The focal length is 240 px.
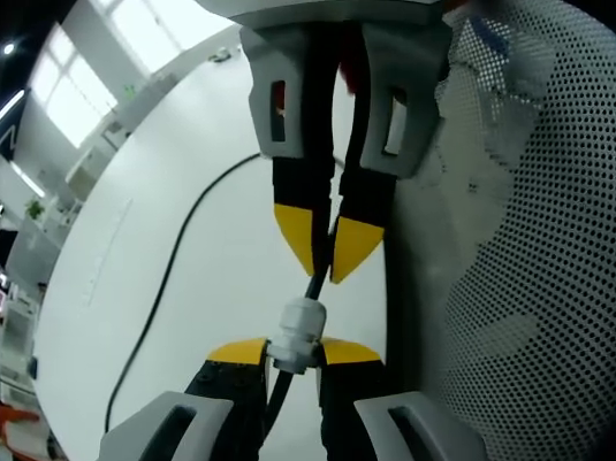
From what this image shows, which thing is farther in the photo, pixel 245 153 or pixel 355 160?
pixel 245 153

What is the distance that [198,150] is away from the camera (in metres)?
0.498

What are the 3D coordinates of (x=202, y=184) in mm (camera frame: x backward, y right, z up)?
(-408, -191, 84)

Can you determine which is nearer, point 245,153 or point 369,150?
point 369,150

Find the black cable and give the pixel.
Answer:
(319, 279)

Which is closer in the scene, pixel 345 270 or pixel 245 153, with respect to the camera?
pixel 345 270

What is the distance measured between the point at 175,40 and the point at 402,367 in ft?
10.384

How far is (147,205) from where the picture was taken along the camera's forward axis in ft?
1.493

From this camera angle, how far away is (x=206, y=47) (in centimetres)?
186.9

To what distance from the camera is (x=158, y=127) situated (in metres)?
0.814

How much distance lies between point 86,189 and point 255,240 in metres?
3.062

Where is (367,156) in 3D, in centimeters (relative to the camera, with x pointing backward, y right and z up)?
(-8.8, 2.3, 2.8)

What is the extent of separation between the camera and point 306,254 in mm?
125

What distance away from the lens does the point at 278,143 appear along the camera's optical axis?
0.333 ft

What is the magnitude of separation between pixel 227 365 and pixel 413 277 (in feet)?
0.603

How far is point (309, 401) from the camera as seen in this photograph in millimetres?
175

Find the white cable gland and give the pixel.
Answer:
(297, 335)

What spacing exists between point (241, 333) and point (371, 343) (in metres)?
0.132

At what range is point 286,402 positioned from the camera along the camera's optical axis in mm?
179
